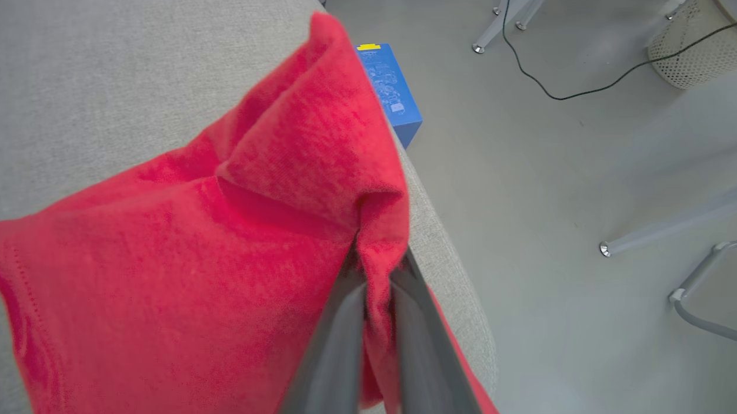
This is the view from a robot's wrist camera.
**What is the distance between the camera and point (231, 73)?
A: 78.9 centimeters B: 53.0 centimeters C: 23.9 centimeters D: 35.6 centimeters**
C: 23.9 centimeters

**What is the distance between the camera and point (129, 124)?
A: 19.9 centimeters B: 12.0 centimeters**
A: 19.9 centimeters

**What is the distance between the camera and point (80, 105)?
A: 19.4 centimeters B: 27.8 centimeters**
A: 19.4 centimeters

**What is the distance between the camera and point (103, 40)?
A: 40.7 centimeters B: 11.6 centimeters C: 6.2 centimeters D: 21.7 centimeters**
D: 21.7 centimeters

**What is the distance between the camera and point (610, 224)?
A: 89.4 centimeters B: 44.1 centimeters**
A: 89.4 centimeters

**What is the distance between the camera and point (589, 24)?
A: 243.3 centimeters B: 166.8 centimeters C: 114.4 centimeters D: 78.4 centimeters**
C: 114.4 centimeters

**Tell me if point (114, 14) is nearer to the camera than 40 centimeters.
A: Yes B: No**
A: Yes

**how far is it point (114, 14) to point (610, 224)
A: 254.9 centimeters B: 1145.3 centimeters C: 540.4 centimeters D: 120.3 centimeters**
D: 120.3 centimeters

